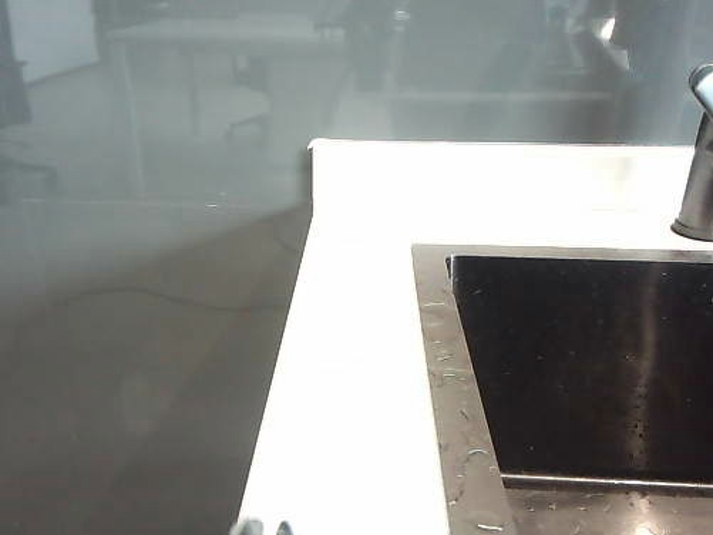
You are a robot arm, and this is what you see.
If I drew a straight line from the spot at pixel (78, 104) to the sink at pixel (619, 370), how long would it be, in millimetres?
About 519 millimetres, straight-line.

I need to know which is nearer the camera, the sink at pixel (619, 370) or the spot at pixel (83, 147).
Going with the sink at pixel (619, 370).

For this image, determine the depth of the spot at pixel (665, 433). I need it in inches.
About 20.6 inches from the camera.

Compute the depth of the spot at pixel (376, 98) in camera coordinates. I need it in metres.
About 0.600 metres.

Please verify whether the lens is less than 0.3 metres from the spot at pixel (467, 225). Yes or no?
no

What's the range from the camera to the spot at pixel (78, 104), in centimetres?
About 59.1 centimetres from the camera.

